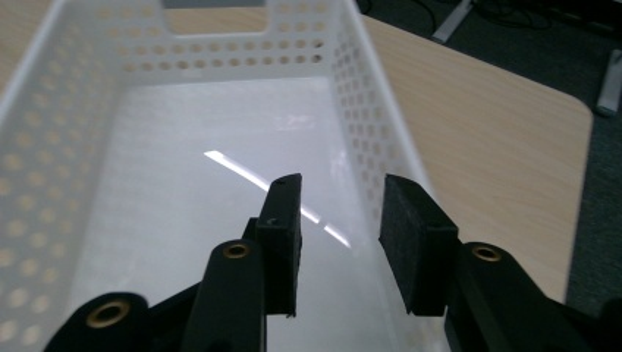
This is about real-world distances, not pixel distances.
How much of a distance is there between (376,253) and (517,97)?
235 millimetres

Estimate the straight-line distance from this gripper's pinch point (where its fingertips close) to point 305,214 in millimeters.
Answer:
124

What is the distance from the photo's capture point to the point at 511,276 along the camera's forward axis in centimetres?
6.1

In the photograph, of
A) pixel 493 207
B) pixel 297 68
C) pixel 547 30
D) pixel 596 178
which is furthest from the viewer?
pixel 547 30

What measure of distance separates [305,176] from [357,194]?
0.042m

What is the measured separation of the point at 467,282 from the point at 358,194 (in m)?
0.179

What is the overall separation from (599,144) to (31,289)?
1.711 m

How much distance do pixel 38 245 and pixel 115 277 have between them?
0.046 m

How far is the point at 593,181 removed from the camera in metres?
1.161

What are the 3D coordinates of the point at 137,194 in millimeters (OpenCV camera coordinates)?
(-129, 14, 236)

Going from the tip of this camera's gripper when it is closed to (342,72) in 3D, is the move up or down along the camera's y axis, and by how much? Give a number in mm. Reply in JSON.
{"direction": "up", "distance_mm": 94}

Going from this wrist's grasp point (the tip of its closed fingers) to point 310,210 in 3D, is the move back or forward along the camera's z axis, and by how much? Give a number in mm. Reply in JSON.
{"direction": "forward", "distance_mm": 123}

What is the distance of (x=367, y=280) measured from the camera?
20.9 cm

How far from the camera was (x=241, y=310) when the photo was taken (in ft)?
0.175

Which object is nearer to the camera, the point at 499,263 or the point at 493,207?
the point at 499,263

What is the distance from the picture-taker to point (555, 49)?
1.618m

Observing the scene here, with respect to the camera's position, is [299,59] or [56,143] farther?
[299,59]

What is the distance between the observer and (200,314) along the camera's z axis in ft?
0.171

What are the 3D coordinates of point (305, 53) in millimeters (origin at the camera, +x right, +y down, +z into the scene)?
(-4, -113, 295)

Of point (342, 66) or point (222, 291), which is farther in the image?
point (342, 66)

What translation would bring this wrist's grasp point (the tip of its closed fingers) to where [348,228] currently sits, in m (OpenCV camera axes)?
(0.018, 0.031, 0.117)

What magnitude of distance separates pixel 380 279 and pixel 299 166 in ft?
0.343

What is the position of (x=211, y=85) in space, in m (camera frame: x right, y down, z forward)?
(-0.093, -0.085, 0.301)

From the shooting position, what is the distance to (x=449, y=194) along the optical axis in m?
0.251

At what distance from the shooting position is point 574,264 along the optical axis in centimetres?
97.7

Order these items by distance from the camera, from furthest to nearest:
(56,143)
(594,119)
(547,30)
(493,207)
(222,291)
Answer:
1. (547,30)
2. (594,119)
3. (493,207)
4. (56,143)
5. (222,291)

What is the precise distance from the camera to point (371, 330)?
193 millimetres
